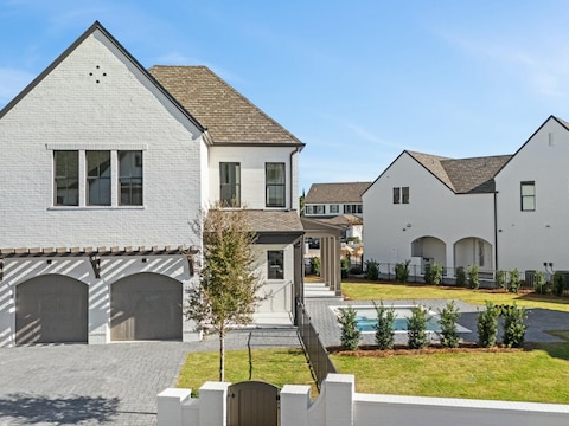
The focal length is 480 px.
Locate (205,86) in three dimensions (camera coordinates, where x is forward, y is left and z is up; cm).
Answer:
(2204, 361, 580)

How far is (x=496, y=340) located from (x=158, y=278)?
37.9 ft

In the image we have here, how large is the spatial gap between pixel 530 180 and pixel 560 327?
612 inches

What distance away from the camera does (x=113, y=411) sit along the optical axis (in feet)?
34.1

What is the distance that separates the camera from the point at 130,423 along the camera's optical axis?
384 inches

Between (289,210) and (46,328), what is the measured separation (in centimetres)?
1016

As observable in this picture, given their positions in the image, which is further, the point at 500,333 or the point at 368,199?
the point at 368,199

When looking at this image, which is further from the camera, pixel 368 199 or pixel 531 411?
pixel 368 199

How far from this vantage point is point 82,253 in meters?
15.9

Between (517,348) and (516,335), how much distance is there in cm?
41

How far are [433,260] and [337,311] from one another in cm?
1801

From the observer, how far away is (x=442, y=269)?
35046 millimetres

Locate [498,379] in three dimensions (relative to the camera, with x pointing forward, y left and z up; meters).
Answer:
(12.11, -5.45, -4.24)

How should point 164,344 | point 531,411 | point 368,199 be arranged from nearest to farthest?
1. point 531,411
2. point 164,344
3. point 368,199

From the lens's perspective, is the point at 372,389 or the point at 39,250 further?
the point at 39,250

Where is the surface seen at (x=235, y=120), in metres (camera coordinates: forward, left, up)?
(20.83, 2.13, 4.04)

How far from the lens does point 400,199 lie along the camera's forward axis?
38.1 m

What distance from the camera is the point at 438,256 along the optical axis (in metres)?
37.5

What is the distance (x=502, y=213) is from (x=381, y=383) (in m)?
25.3

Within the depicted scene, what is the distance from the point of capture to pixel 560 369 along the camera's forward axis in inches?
507

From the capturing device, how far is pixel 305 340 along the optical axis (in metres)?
15.0

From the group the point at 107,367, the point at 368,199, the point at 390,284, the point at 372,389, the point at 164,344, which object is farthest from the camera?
the point at 368,199

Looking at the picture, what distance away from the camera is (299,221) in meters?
19.8
